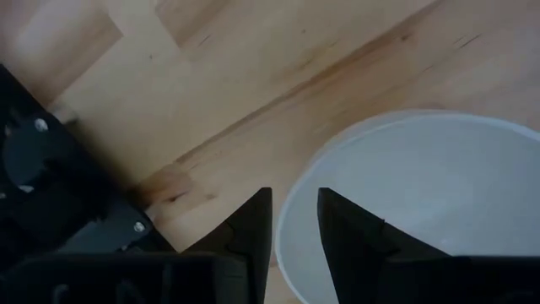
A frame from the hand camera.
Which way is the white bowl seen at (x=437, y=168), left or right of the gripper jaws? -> Right.
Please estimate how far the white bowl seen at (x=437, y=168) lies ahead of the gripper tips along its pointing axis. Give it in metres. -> 0.062 m.
